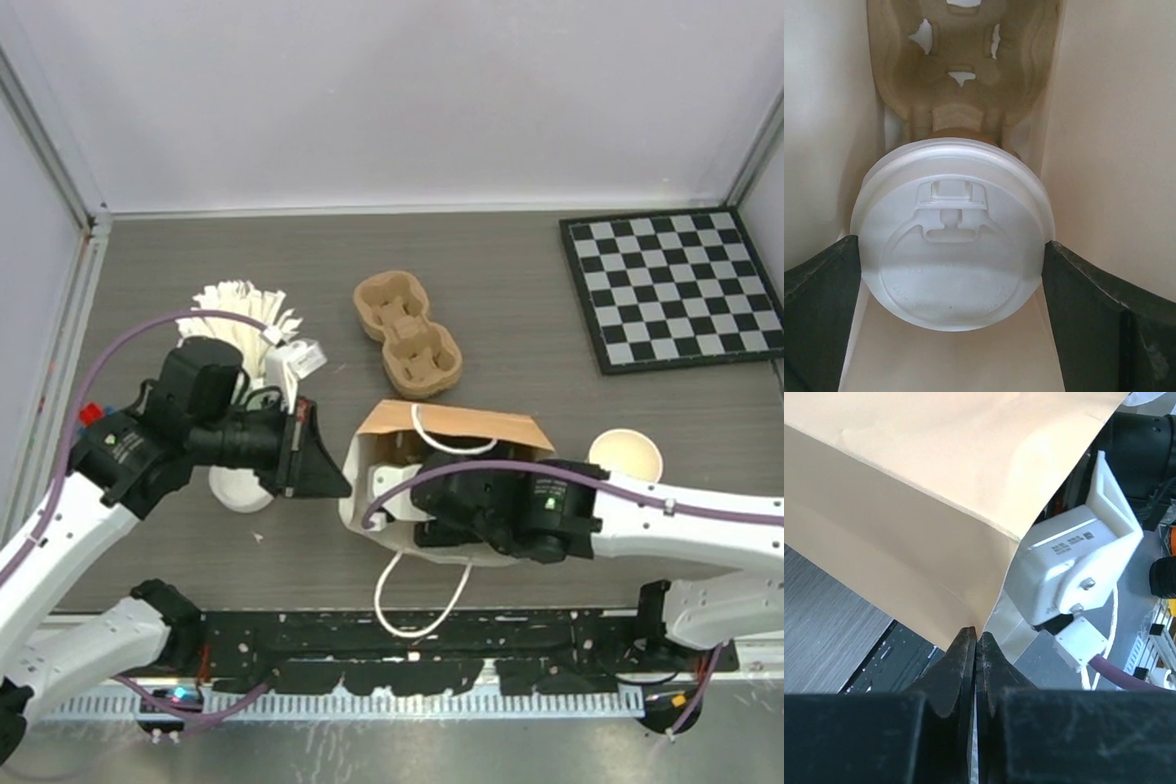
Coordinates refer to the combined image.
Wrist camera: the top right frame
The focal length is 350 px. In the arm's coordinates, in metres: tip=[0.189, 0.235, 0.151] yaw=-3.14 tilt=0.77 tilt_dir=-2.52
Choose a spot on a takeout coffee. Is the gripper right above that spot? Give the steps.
Takeout coffee: at (951, 245)
Going straight down, the gripper lands at: (951, 243)
Error right in the image ≈ -0.006 m
Error up in the image ≈ 0.005 m
Image right, in the arm's axes = (cos(yaw), sin(yaw)) = (cos(-3.14), sin(-3.14)) = (-1.000, -0.002)
Image up, in the arm's axes = (-sin(yaw), cos(yaw)) = (0.002, -1.000)
Move = error right × image right + error up × image up = -0.006 × (-1.000, -0.002) + 0.005 × (0.002, -1.000) = (0.006, -0.005) m
Target = tip + move = (0.189, 0.235) + (0.006, -0.005) = (0.195, 0.230) m
Distance to move = √(0.006² + (-0.005)²) = 0.008 m
Lined up (within 0.02 m)? 0.008 < 0.02, so yes
